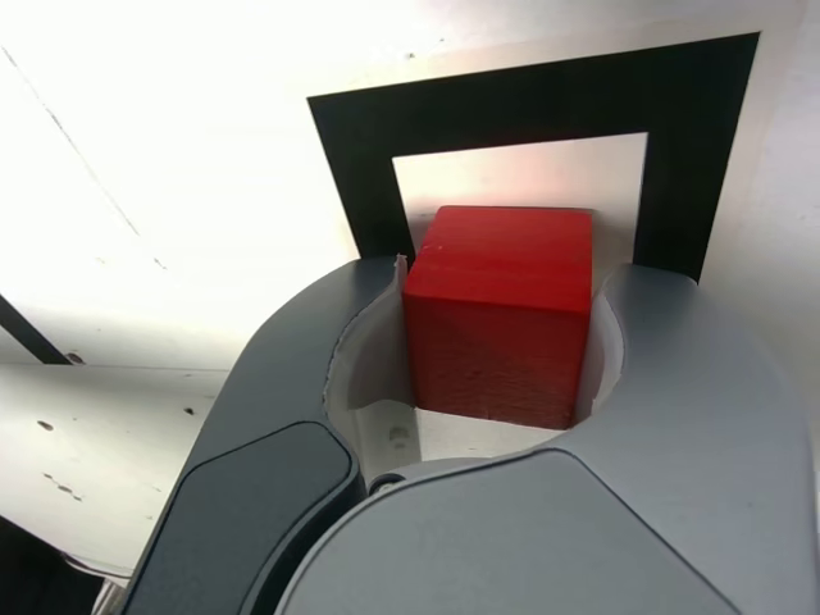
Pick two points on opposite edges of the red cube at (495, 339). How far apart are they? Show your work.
Physical size ≈ 5.5 cm
Endpoints: (491, 420), (502, 206)
Size in pixels = sqrt((502 - 491)^2 + (420 - 206)^2) = 214 px
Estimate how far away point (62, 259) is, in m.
0.188
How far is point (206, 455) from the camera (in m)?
0.073
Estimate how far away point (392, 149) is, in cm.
12.9
